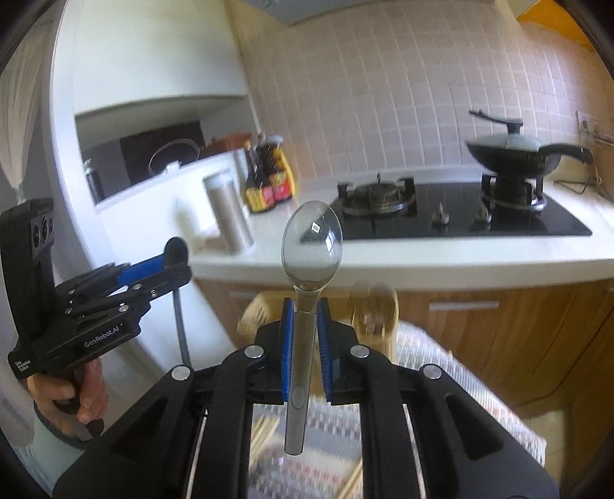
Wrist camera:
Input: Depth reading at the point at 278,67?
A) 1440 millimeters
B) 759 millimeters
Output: B
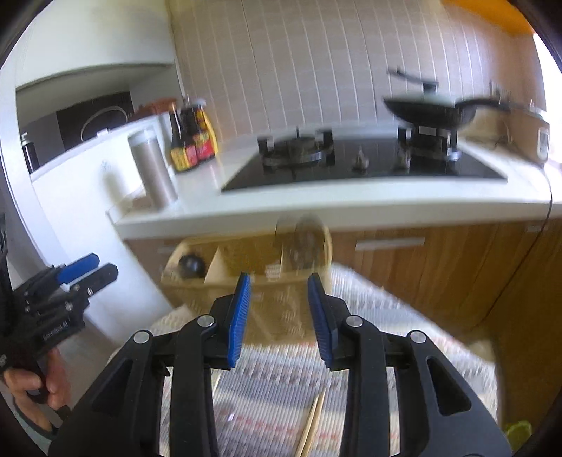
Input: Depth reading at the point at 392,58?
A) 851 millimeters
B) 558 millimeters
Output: B
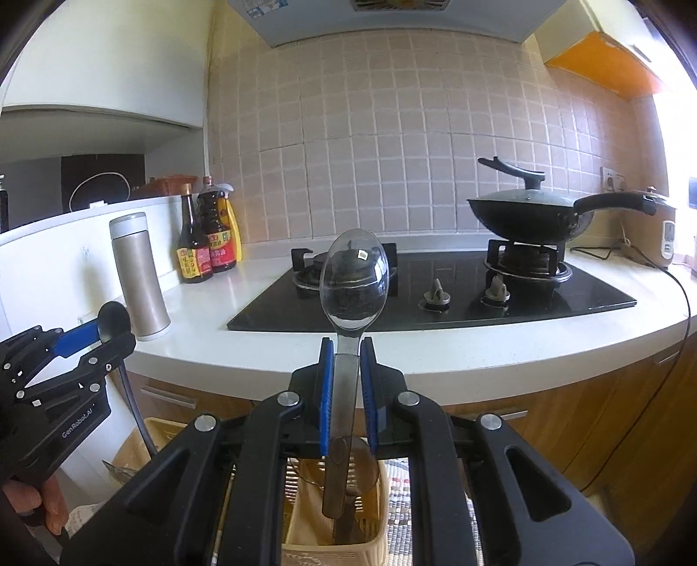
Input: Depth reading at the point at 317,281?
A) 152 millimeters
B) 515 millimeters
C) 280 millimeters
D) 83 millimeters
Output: B
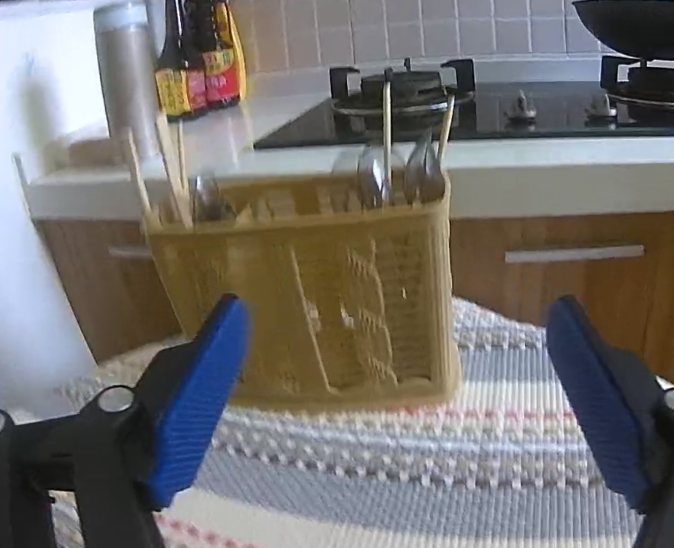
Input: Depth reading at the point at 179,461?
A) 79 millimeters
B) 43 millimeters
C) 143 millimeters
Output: A
